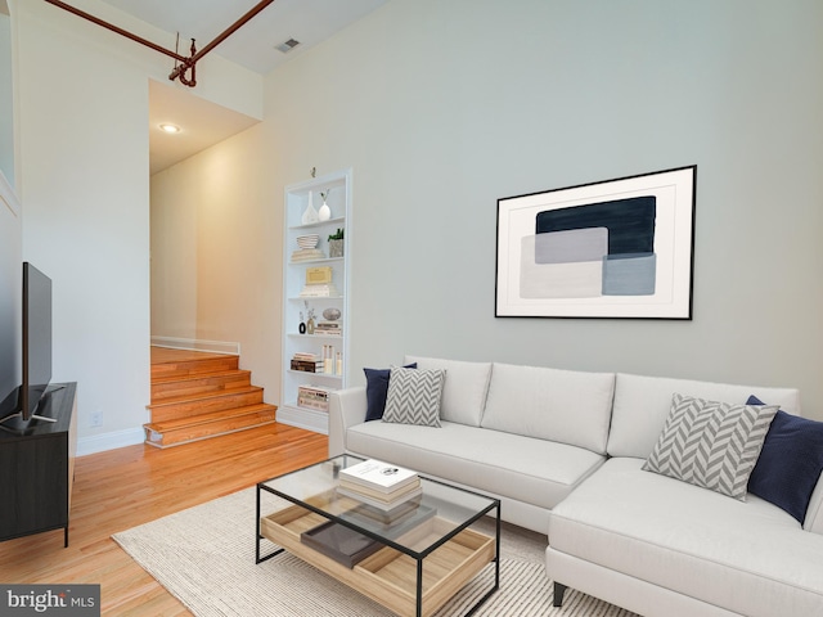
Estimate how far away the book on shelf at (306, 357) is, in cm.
449.8
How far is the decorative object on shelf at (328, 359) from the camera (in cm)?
437.1
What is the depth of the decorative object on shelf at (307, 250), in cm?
443.8
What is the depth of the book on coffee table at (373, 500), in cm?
184.4
